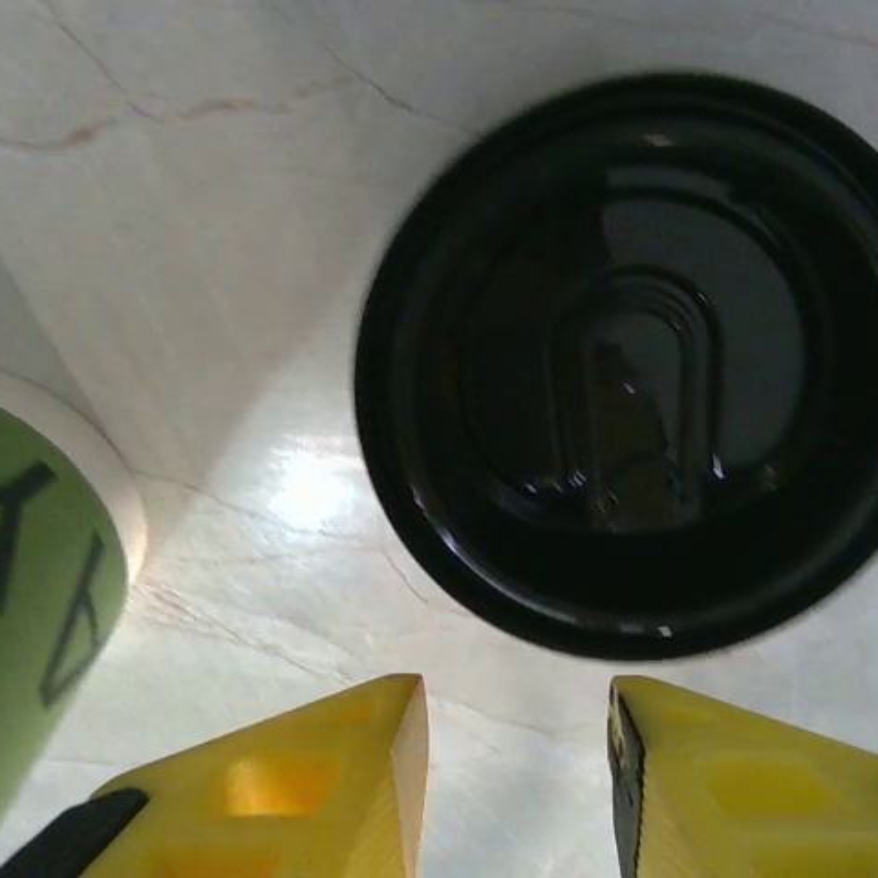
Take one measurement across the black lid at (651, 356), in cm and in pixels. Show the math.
True span ≈ 8.8 cm
Endpoints: (529, 112), (783, 619)
Apparent span = √((783 - 529)² + (619 - 112)²) = 567 px
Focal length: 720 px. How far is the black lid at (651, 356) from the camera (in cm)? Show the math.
Distance = focal length · true span / apparent span = 720 · 8.8 / 567 = 11.2 cm
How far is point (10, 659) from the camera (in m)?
0.098
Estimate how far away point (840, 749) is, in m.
0.069
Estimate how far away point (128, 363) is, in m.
0.131
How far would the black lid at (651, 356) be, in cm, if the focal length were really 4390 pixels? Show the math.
Distance = focal length · true span / apparent span = 4390 · 8.8 / 567 = 68.1 cm
